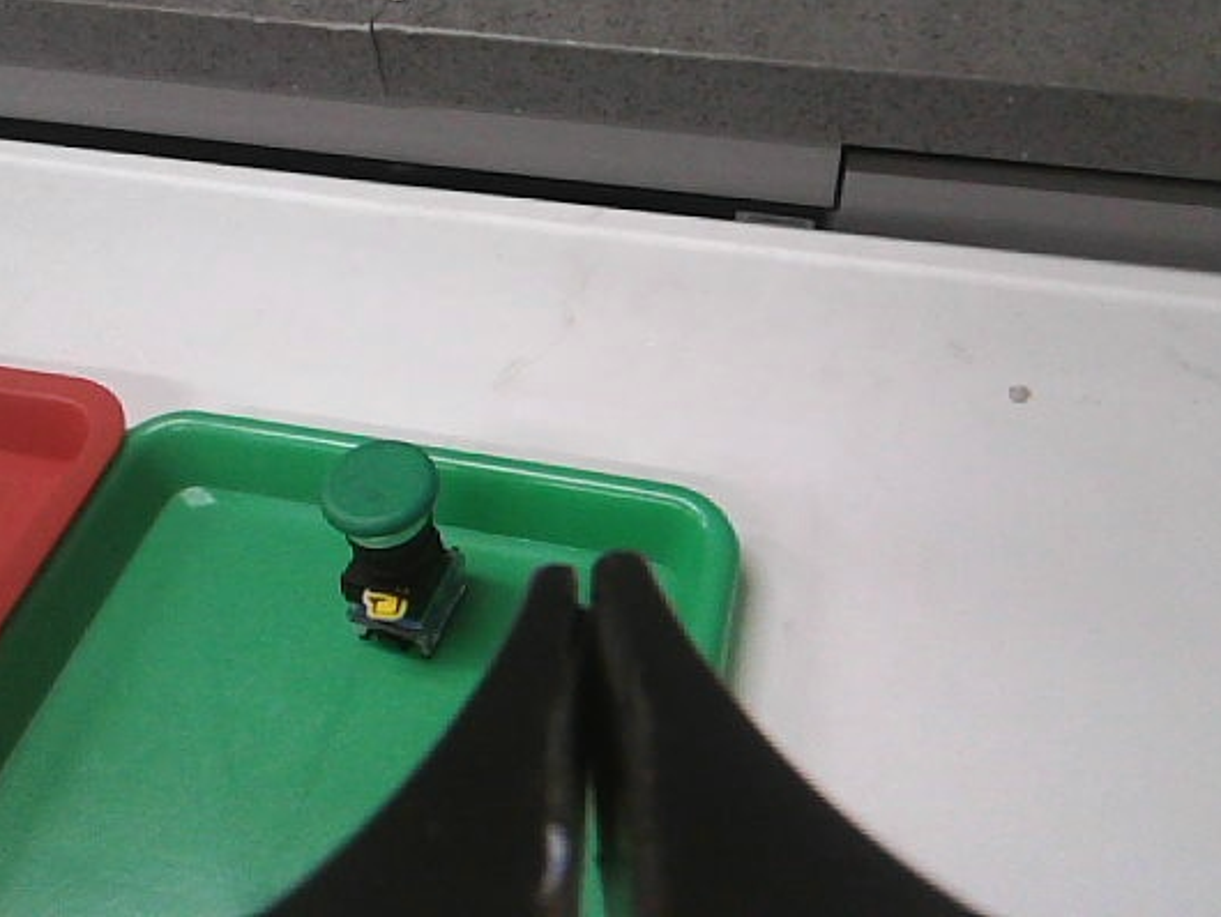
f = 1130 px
(1) Please work out how wide the green button located at (378,501) is.
Solution: 0.036 m
(2) i need the depth for the green tray located at (178,722)
Solution: 0.397 m
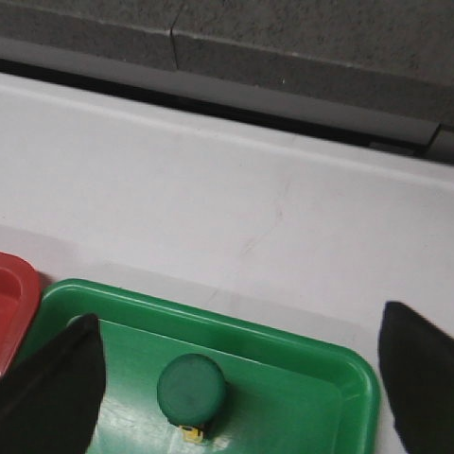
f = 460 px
(3) i need the depth for the green tray located at (303,396)
Solution: 0.330 m
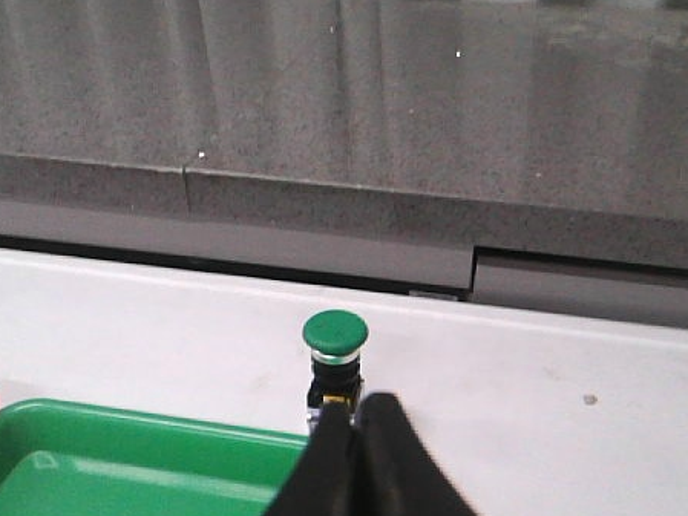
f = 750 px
(4) i need the depth for the green button located at (334,331)
Solution: 0.436 m
